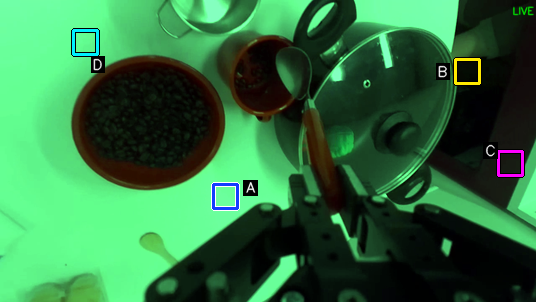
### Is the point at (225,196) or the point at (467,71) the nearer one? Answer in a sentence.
When the point at (225,196) and the point at (467,71) are compared by distance to the camera, the closer is the point at (225,196).

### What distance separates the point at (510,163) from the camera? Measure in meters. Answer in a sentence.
Measured from the camera, the point at (510,163) is 0.99 meters away.

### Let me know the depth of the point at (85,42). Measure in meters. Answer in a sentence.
The point at (85,42) lies at roughly 0.33 meters from the camera.

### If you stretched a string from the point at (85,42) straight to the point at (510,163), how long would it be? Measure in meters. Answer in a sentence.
Taking depth into account, the point at (85,42) and the point at (510,163) are 1.19 meters apart.

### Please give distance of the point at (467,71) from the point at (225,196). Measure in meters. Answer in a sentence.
As the crow flies, the point at (467,71) to the point at (225,196) is 1.23 meters.

